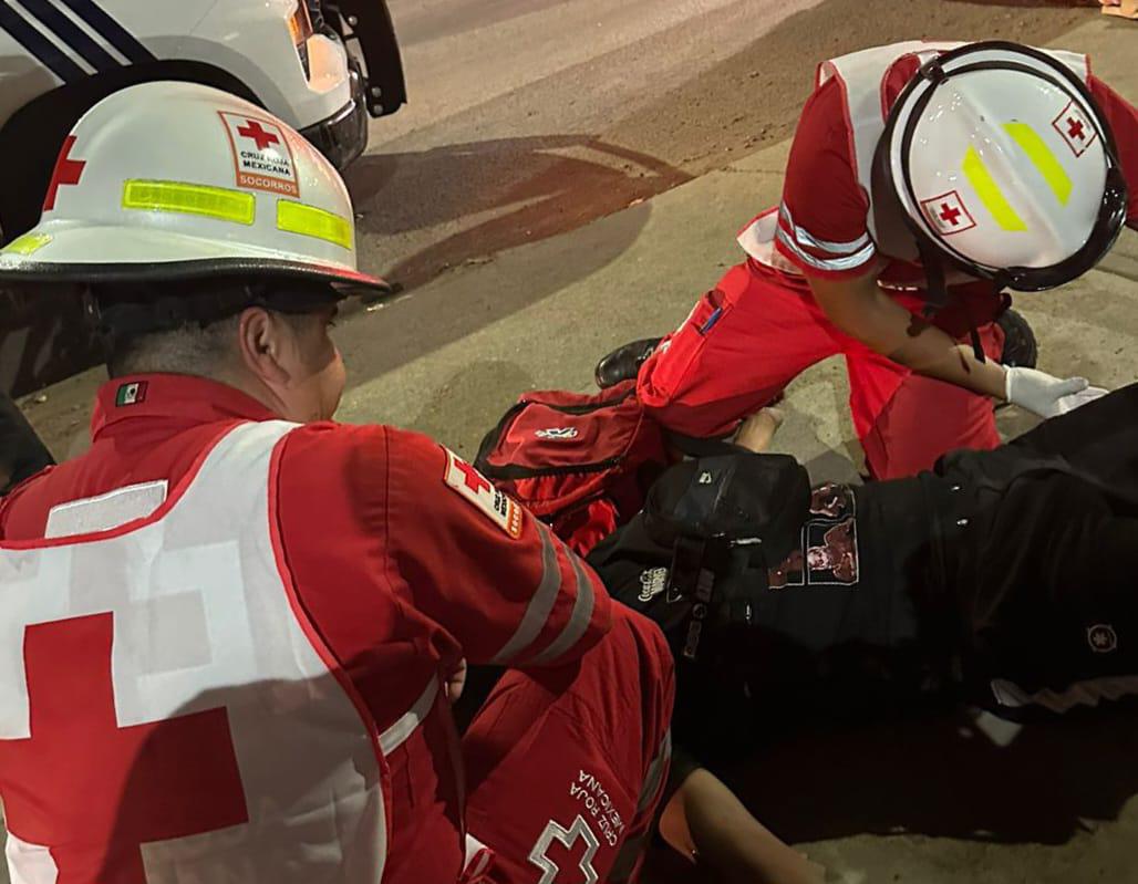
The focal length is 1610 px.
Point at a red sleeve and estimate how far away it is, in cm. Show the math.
Pixel: (486, 563)
Opposite edges: (389, 464), (579, 654)
Size in the image = √((579 − 389)² + (654 − 464)²) = 269 px
Actual size ≈ 26.2 cm
Distance = focal length × actual size / size in the image = 1610 × 26.2 / 269 = 156.8 cm
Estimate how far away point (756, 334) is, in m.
2.33
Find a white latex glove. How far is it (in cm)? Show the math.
Pixel: (1043, 392)
Opposite edges: (1004, 386), (1096, 397)
Size in the image = √((1096 − 1004)² + (397 − 386)²) = 93 px
Actual size ≈ 12.8 cm
Distance = focal length × actual size / size in the image = 1610 × 12.8 / 93 = 221.6 cm
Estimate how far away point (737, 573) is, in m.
1.92
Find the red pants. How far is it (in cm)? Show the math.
Pixel: (787, 345)
Opposite edges: (661, 345), (992, 419)
Size in the image = √((992 − 661)² + (419 − 345)²) = 339 px
Actual size ≈ 49.1 cm
Distance = focal length × actual size / size in the image = 1610 × 49.1 / 339 = 233.2 cm
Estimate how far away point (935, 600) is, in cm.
186.7
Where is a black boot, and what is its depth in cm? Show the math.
Pixel: (623, 362)
Opposite edges: (597, 383), (661, 338)
Size in the image = √((661 − 597)² + (383 − 338)²) = 78 px
Actual size ≈ 12.7 cm
Distance = focal length × actual size / size in the image = 1610 × 12.7 / 78 = 262.1 cm
